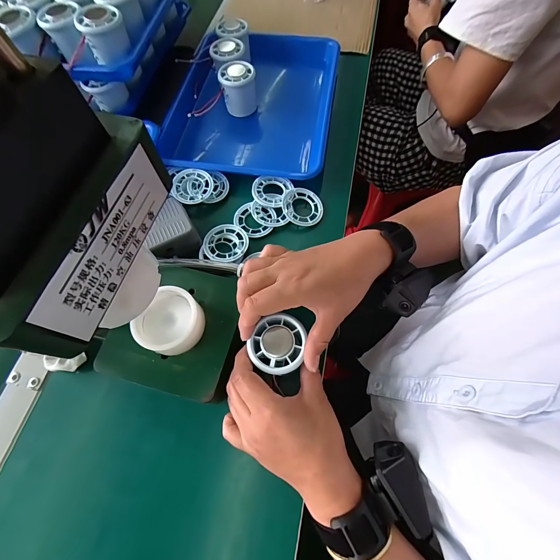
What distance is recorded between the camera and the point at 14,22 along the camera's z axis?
0.351 m

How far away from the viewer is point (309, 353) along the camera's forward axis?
0.250m

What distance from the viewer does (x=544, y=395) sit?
0.569 feet

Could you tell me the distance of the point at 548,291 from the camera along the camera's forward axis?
0.186 meters

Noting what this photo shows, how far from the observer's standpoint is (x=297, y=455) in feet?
0.720

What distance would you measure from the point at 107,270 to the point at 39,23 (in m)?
0.470

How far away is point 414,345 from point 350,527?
16.0cm

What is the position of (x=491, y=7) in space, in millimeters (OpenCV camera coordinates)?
(307, -394, 408)

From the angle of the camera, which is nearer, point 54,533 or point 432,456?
point 432,456

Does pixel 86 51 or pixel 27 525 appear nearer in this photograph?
pixel 27 525

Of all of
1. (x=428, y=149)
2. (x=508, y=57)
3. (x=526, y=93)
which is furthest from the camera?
(x=428, y=149)

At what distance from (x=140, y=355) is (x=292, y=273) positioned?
0.166 m

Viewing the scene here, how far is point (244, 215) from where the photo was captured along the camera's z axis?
389 mm

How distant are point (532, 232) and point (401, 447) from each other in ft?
0.672

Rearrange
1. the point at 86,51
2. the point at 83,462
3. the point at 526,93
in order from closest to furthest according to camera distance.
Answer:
the point at 83,462 → the point at 86,51 → the point at 526,93

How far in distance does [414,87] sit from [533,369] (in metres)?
0.999

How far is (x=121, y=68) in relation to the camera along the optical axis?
1.193 ft

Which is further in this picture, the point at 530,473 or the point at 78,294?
the point at 530,473

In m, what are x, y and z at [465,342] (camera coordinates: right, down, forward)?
(0.147, 0.049, 0.224)

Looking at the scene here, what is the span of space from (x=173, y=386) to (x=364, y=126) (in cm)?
82.4

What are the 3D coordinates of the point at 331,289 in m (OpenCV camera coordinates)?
(0.044, 0.008, 0.239)

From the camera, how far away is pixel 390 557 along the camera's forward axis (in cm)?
21.5

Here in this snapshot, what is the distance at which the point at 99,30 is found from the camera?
0.343 metres
